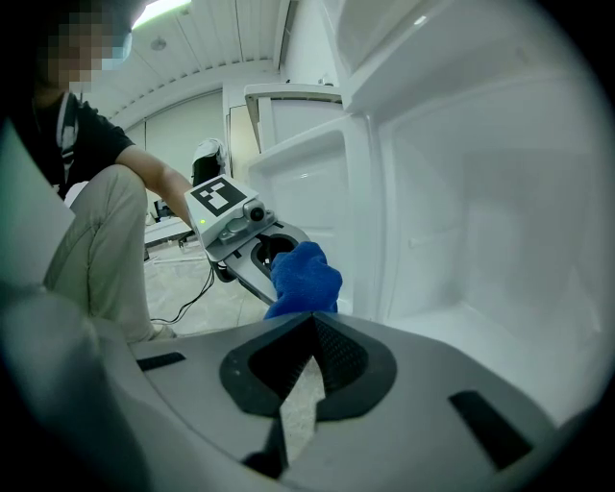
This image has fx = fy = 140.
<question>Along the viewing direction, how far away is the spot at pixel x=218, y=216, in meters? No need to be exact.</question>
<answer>0.14</answer>
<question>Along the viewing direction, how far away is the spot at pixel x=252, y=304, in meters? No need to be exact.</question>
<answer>0.43</answer>
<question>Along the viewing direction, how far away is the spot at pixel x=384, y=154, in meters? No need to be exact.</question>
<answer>0.15</answer>
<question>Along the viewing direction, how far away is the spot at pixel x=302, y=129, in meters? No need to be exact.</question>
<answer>0.53</answer>
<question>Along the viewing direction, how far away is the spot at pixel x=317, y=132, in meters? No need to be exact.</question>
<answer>0.19</answer>
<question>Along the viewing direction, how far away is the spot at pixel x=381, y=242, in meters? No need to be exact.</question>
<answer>0.18</answer>
